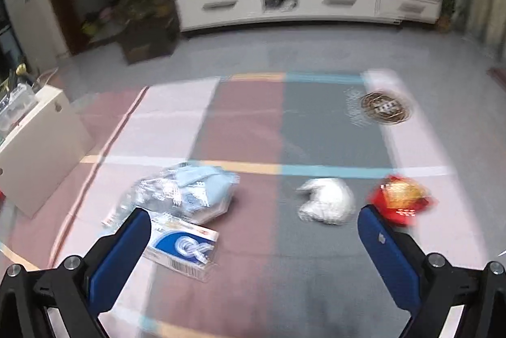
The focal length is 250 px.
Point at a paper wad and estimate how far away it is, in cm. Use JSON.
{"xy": [327, 201], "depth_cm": 23.8}
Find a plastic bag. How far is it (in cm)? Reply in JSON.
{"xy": [183, 188], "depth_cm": 23.8}
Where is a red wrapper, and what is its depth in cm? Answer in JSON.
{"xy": [400, 197], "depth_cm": 22.6}
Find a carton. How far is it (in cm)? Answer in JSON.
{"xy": [179, 245], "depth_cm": 22.0}
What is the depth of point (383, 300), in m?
0.18
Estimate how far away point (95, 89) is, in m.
1.42
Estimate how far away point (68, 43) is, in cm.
200.2
